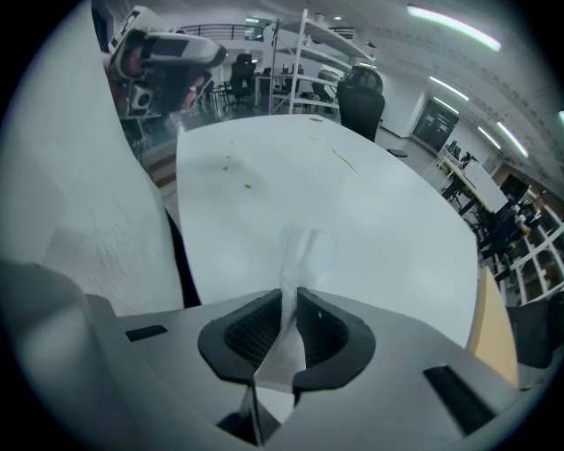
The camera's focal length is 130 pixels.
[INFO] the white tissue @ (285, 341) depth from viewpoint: 0.106m
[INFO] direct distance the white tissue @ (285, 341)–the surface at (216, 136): 0.446m
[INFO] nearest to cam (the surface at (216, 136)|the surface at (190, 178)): The surface at (190, 178)
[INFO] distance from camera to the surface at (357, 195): 0.203m
